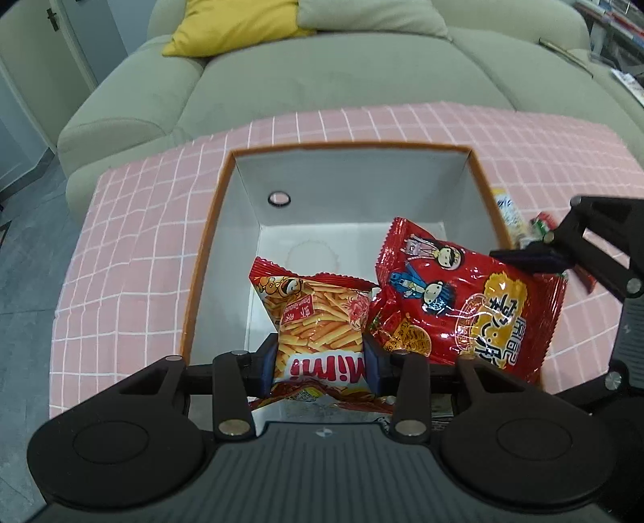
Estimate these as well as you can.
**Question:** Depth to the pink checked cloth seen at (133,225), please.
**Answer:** Approximately 13.7 in.

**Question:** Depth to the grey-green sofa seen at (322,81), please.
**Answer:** Approximately 19.4 in.

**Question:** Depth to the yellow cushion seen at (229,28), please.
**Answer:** Approximately 22.3 in.

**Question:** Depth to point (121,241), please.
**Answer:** Approximately 13.2 in.

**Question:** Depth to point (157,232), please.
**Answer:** Approximately 13.2 in.

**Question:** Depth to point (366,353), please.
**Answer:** Approximately 4.7 in.

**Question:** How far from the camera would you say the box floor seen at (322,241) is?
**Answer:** Approximately 12.4 in.

